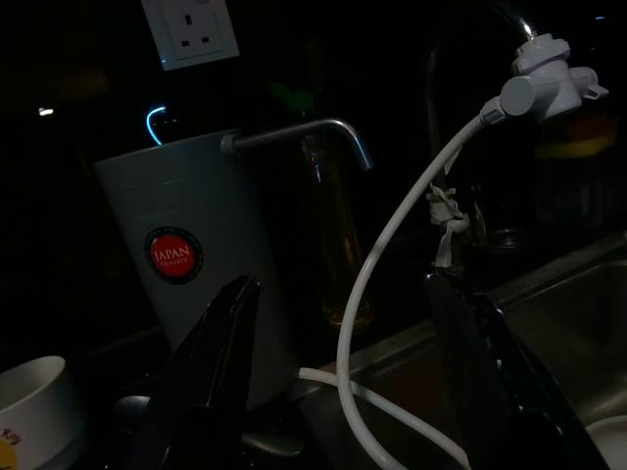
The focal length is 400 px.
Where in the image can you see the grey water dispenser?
[197, 265]

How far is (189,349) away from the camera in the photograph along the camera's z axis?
0.08 metres

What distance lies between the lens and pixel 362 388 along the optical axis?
0.39 metres

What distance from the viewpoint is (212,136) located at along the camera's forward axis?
293 millimetres

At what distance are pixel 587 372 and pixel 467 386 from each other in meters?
0.56

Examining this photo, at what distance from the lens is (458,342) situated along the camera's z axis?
0.09m

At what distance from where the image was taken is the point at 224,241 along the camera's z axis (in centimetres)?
30.8

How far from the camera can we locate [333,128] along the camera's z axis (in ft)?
0.87

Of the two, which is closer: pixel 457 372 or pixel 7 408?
pixel 457 372

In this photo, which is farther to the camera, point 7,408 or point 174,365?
point 7,408

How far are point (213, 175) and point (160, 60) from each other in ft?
0.60

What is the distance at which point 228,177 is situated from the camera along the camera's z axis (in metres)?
0.30

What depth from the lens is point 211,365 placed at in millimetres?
72

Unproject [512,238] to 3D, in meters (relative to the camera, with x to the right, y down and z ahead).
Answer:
(0.270, 0.009, 0.553)

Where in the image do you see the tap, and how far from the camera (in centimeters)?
(544,73), 29.6 centimeters

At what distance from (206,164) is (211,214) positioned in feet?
0.12

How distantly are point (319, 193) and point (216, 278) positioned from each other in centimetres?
14.7

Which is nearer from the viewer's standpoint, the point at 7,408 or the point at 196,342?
the point at 196,342

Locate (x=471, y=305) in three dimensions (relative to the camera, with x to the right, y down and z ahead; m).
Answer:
(0.032, 0.016, 0.084)
